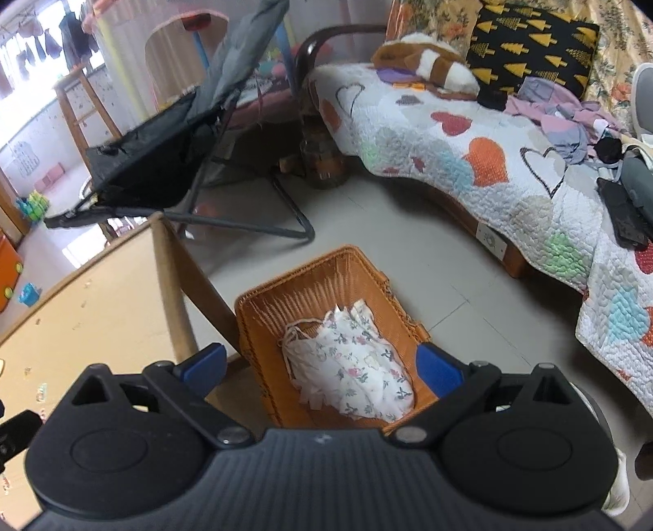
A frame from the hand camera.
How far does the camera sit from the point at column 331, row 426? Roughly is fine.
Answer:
59 cm
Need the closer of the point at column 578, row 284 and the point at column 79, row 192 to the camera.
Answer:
The point at column 578, row 284
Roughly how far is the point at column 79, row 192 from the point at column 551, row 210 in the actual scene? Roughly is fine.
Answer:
299 cm
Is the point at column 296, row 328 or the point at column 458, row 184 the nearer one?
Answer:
The point at column 458, row 184
